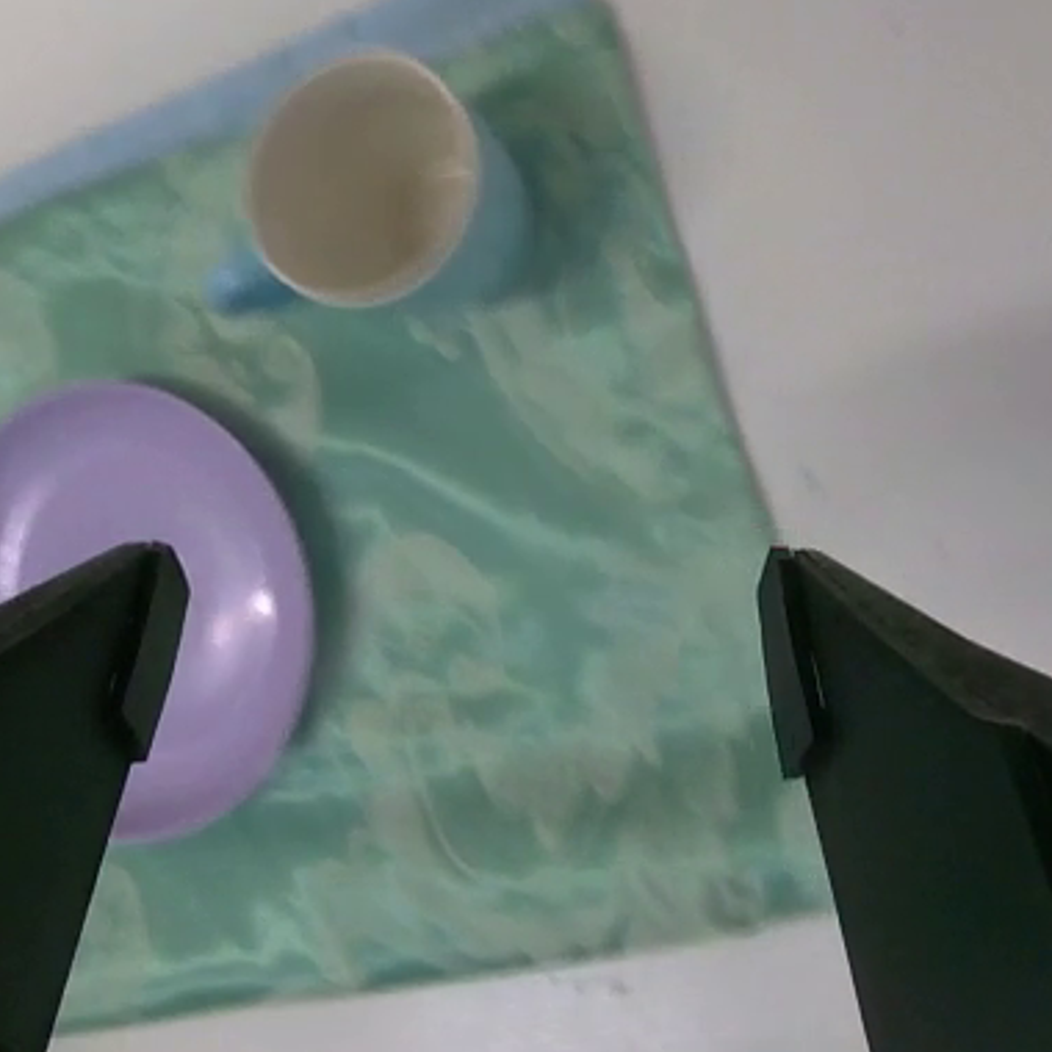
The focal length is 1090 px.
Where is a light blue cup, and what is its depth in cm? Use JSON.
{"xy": [383, 197], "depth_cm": 41.3}
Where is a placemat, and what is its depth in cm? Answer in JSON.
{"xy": [530, 773], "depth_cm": 42.6}
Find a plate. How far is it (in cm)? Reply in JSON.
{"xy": [101, 466], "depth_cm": 48.7}
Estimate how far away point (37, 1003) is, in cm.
11.1
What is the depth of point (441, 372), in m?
0.443
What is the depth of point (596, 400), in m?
0.426
